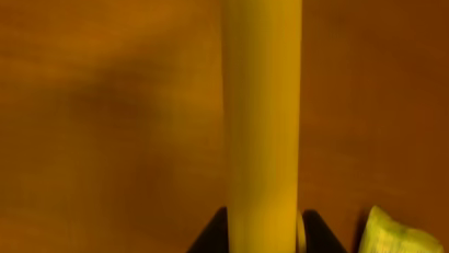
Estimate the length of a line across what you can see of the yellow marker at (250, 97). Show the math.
Physical span ≈ 1.4 cm
Endpoints: (225, 97), (298, 97)
Apparent span = 298 − 225 = 73 px
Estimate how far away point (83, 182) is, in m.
0.233
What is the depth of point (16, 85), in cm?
22.2
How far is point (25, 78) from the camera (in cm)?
22.4
